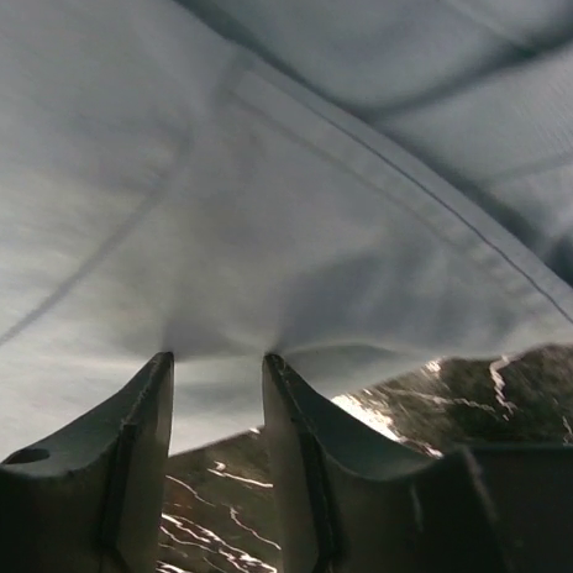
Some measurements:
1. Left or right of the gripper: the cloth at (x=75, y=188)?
Left
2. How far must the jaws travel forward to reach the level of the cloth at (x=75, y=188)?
~1.5 centimeters
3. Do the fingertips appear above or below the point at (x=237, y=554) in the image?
Above
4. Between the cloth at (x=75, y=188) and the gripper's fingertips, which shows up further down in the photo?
The gripper's fingertips
